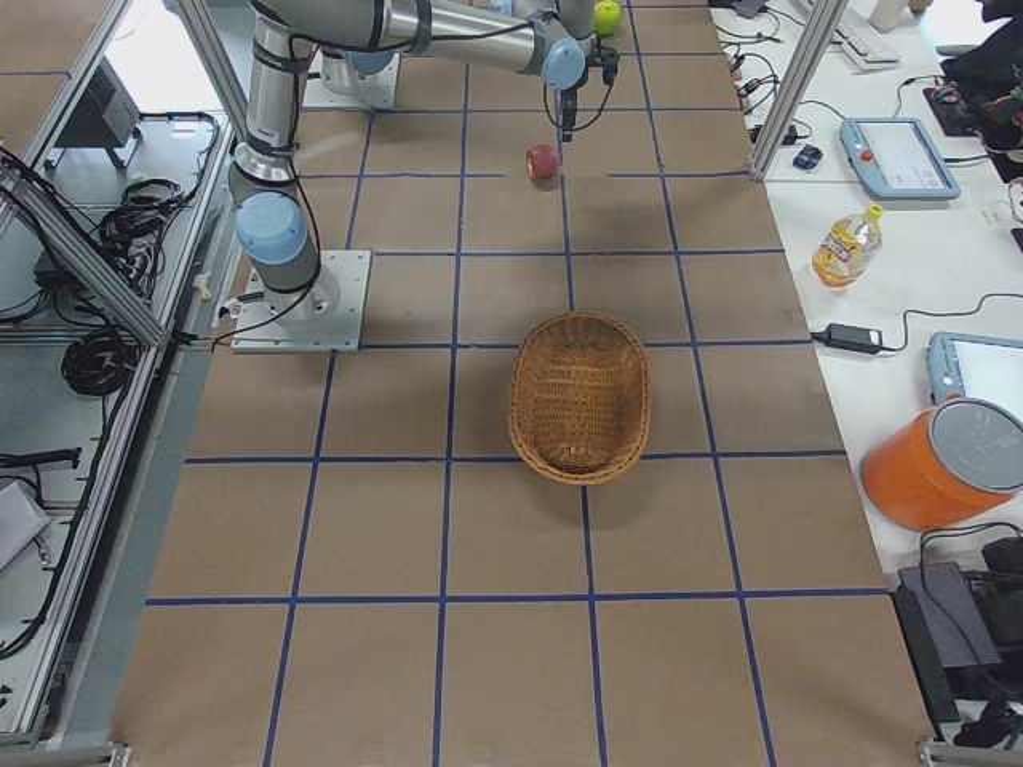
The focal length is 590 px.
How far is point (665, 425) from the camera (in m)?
1.091
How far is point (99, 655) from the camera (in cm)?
162.6
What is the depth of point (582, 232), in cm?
132.7
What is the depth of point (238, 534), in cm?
99.9
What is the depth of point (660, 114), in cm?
152.5
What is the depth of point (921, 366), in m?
1.223
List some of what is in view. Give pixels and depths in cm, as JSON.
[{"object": "orange juice bottle", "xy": [849, 243], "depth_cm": 124.0}, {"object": "black power adapter", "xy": [867, 341], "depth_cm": 125.3}, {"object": "aluminium frame post", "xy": [814, 32], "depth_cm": 110.4}, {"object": "dark checkered pouch", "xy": [808, 157], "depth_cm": 151.7}, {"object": "orange cylinder container", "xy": [942, 464], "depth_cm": 91.9}]
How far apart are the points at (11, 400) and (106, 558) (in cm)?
60.1
